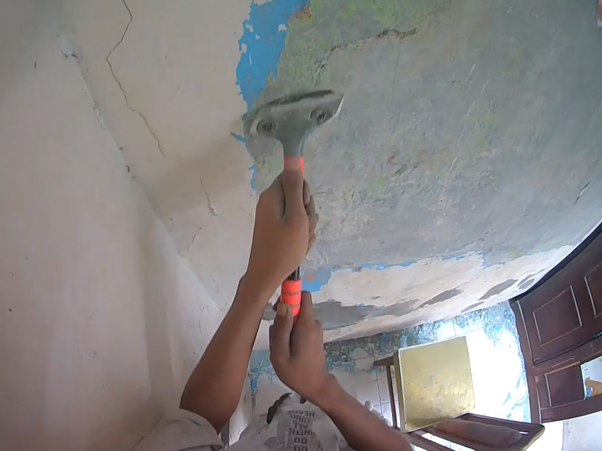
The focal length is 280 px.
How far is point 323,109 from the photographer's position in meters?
0.278

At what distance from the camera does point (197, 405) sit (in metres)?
0.307

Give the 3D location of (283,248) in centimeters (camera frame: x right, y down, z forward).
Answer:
(-1.6, 2.2, 27.4)

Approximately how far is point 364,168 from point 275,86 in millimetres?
186

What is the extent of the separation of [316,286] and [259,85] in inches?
22.71

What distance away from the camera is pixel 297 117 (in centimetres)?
28.5

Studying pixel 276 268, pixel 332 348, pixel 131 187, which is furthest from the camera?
pixel 332 348

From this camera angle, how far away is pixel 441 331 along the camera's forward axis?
1571 millimetres

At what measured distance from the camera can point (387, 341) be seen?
1.507 metres

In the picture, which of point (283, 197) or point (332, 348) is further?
point (332, 348)

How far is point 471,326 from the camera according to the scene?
159.1 centimetres

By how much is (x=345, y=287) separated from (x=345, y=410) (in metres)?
0.480

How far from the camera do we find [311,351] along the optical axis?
314 millimetres

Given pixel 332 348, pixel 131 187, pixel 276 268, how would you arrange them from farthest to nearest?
1. pixel 332 348
2. pixel 131 187
3. pixel 276 268

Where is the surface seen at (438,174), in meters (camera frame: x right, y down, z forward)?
(0.235, -0.087, 0.434)

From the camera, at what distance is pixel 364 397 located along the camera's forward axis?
132.2 cm

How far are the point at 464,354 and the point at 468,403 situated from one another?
0.809 feet

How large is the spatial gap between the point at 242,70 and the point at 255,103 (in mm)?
45

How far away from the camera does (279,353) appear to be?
0.998 ft

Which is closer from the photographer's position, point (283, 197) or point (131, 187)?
point (283, 197)

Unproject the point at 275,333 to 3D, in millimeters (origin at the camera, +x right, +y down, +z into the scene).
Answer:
(-27, 129, 318)

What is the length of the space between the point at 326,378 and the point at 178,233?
35.6cm

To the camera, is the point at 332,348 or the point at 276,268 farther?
the point at 332,348
